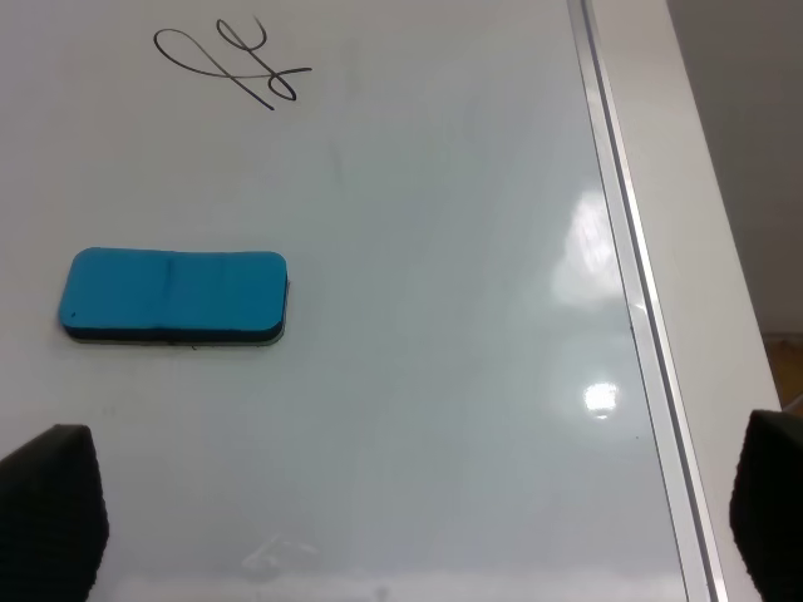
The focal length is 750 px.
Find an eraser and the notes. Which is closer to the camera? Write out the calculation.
Eraser: at (173, 295), depth ≈ 37.7 cm
Notes: at (235, 64), depth ≈ 50.8 cm
Depths: 37.7 < 50.8
Closer to the camera: eraser
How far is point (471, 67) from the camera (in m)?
0.525
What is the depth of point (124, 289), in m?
0.376
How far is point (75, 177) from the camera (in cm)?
44.0
